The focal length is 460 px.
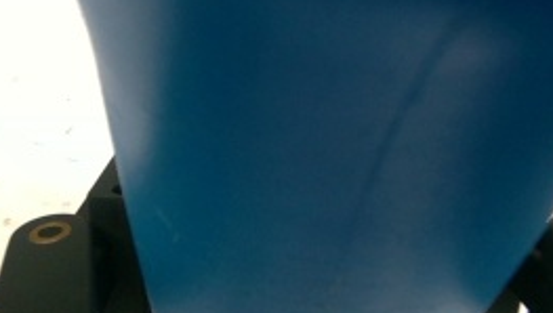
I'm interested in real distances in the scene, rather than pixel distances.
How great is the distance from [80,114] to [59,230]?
0.151 meters

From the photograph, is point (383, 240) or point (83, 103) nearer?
point (383, 240)

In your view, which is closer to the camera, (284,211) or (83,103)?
(284,211)

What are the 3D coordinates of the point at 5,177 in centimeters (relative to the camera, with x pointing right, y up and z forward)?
(-11.3, -0.9, 18.4)

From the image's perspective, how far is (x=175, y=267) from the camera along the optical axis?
0.067 metres

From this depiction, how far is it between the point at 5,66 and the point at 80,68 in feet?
0.129

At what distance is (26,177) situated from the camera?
0.606 feet

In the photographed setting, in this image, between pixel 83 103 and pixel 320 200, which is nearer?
pixel 320 200

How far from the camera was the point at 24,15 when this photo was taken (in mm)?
253

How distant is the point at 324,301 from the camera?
64 mm

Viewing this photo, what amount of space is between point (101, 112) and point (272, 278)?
0.175 metres

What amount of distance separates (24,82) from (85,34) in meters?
0.045

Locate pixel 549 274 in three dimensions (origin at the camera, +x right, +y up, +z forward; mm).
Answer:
(41, -18, 73)

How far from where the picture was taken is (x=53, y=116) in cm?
20.7

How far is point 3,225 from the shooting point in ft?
0.560

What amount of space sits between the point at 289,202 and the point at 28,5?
0.899ft

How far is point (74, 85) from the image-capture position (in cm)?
22.0

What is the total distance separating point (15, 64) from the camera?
8.94 inches

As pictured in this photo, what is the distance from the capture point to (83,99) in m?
0.215

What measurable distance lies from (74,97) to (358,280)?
0.638 feet

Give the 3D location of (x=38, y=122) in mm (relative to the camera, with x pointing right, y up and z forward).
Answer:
(-110, 15, 204)
